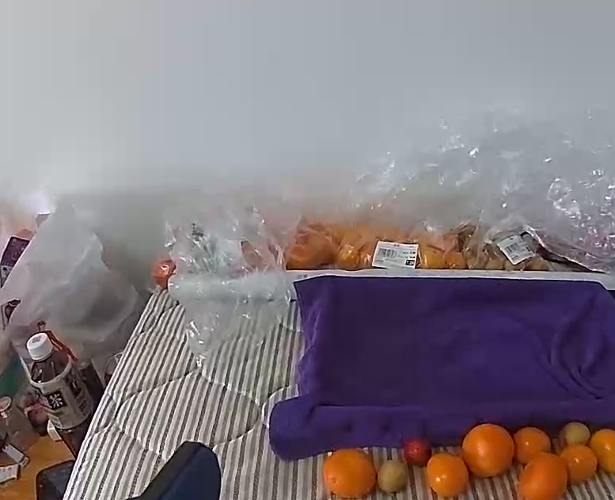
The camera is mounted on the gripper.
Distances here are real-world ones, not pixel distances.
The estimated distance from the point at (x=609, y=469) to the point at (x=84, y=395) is 0.567m.
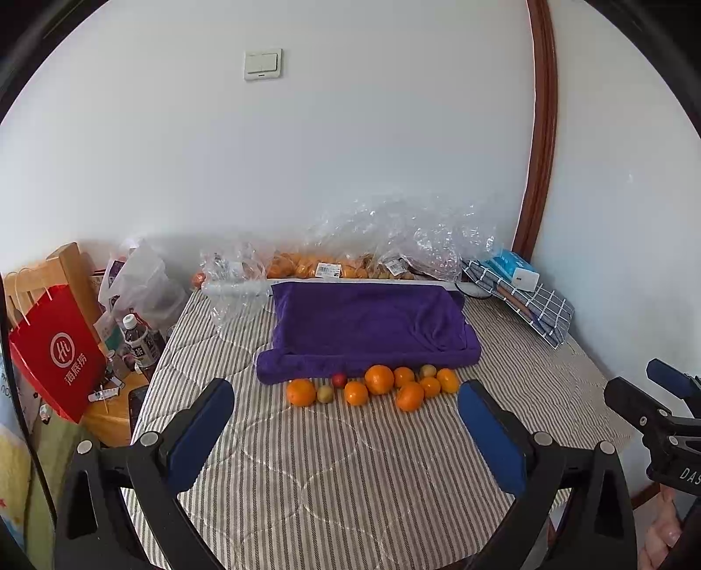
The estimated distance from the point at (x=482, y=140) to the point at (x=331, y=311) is 0.619m.
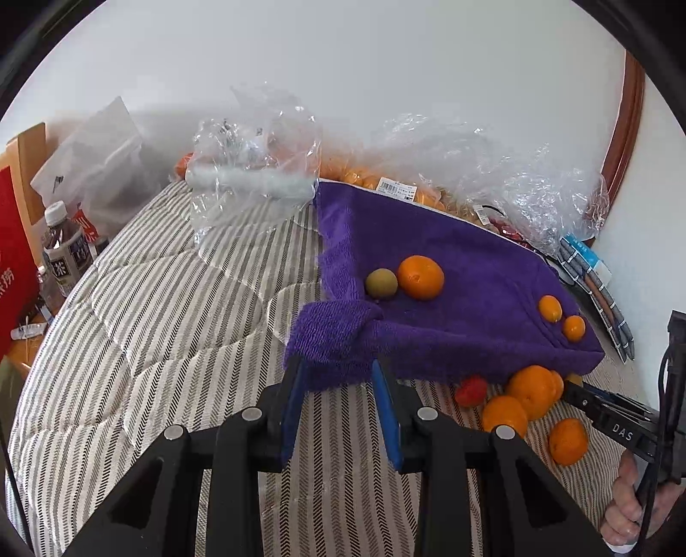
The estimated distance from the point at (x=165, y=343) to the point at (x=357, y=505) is 0.142m.
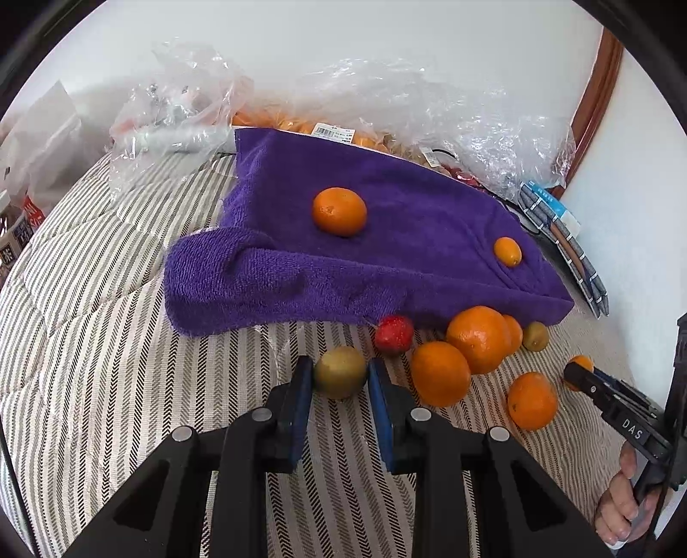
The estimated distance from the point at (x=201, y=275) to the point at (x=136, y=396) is 0.066m.
